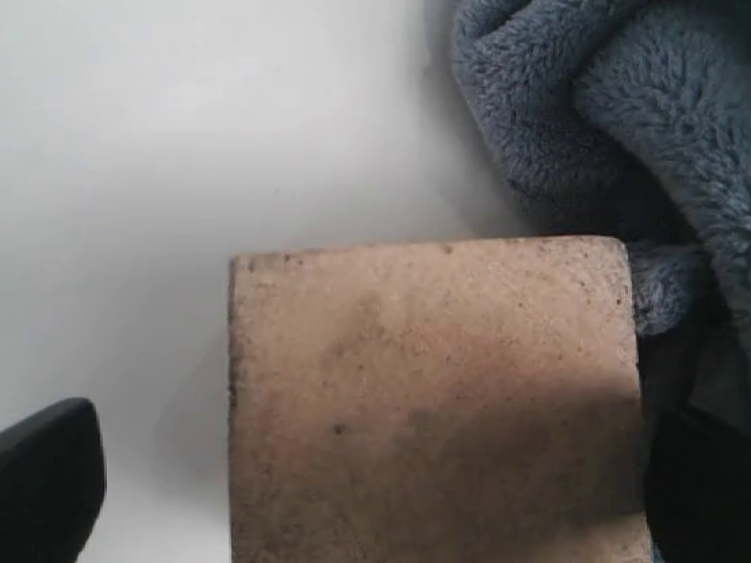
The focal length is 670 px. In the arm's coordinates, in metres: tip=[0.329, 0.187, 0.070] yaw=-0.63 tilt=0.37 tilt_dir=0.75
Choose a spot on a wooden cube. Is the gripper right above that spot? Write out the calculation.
Wooden cube: pixel (437, 432)
Where the gripper would land: (375, 483)
Offset right in the picture ~ 0.012 m
Offset up in the picture ~ 0.010 m
Picture right, in the arm's axes = (cos(yaw), sin(yaw)) = (cos(-0.63), sin(-0.63)) = (0.808, -0.589)
Picture up, in the arm's axes = (-sin(yaw), cos(yaw)) = (0.589, 0.808)
Move = offset right * picture right + offset up * picture up = 0.012 * (0.808, -0.589) + 0.010 * (0.589, 0.808) = (0.016, 0.001) m
New position = tip + move = (0.329, 0.187) + (0.016, 0.001) = (0.345, 0.188) m
Length of the move = sqrt(0.016**2 + 0.001**2) = 0.016 m
Lined up (within 0.02 m)? 0.016 < 0.02, so yes
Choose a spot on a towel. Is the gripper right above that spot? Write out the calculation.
Towel: pixel (639, 123)
Where the gripper would land: (375, 483)
Offset right in the picture ~ 0.065 m
Offset up in the picture ~ 0.077 m
Picture right, in the arm's axes = (cos(yaw), sin(yaw)) = (cos(-0.63), sin(-0.63)) = (0.808, -0.589)
Picture up, in the arm's axes = (-sin(yaw), cos(yaw)) = (0.589, 0.808)
Move = offset right * picture right + offset up * picture up = 0.065 * (0.808, -0.589) + 0.077 * (0.589, 0.808) = (0.098, 0.024) m
New position = tip + move = (0.329, 0.187) + (0.098, 0.024) = (0.427, 0.211) m
Length of the move = sqrt(0.098**2 + 0.024**2) = 0.101 m
Lined up (within 0.02 m)? 0.101 >= 0.02, so no
